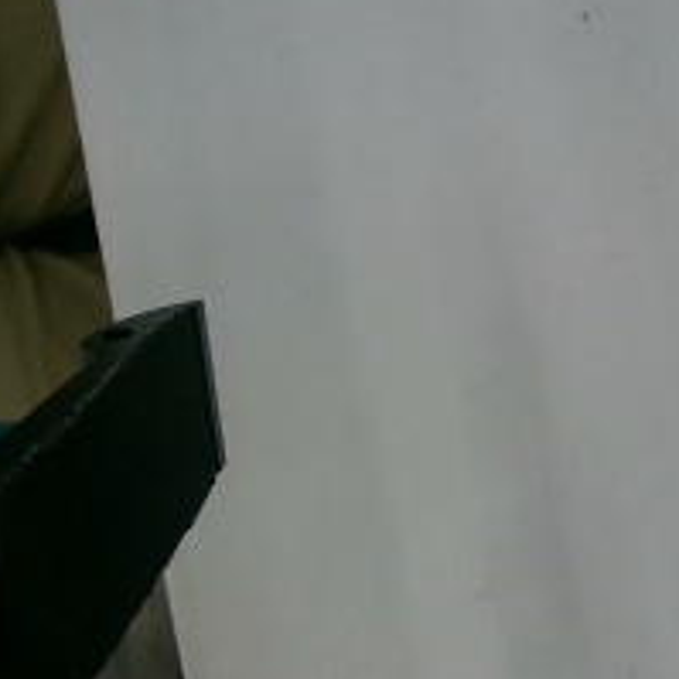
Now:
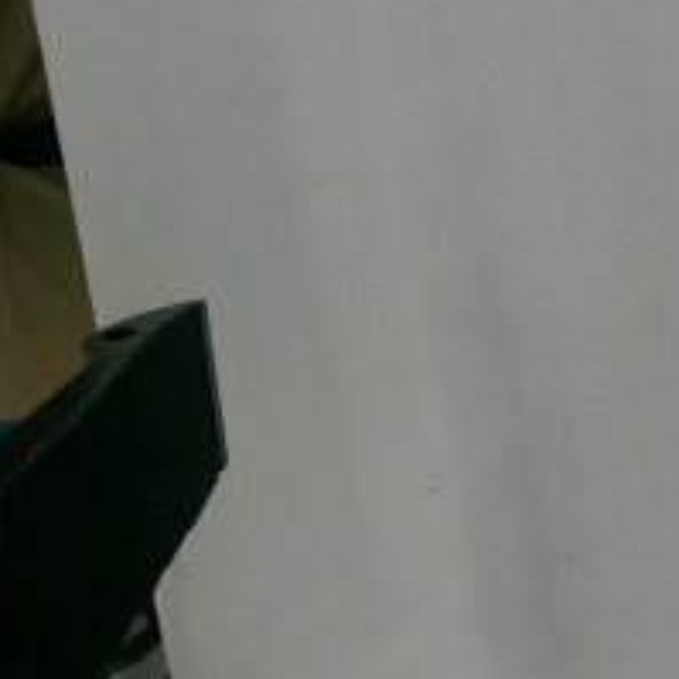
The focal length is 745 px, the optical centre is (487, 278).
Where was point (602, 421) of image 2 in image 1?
[661, 518]
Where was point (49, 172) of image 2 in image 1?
[89, 259]
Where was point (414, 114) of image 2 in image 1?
[453, 201]
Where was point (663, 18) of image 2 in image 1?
out of view
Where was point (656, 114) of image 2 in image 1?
out of view
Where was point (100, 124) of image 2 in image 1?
[139, 223]
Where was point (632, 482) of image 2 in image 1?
out of view
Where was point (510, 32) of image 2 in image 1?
[548, 115]
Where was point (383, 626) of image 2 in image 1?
out of view
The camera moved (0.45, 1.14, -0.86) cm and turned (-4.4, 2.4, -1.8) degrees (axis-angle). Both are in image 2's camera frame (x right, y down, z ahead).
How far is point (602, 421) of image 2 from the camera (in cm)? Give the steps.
Same point in image 1: (661, 518)
Lens distortion: small
Without the rotation = (661, 518) rotated by (4.4, -2.4, 1.8) degrees = (619, 459)
Disparity in y = 459 − 421 = 38 px
Pixels from centre = 459 − 278 = 181 px
Depth = (focal length × move down − pixels from centre × move ahead) / disparity = (745 × 1.14 − 181 × (-0.86)) / 38 = (849.3 − (-155.66)) / 38 = 1004.96 / 38 = 26.4 cm
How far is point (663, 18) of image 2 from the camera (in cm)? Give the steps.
Same point in image 1: out of view, so can't triangulate
Depth by eye ≈ 27.0 cm
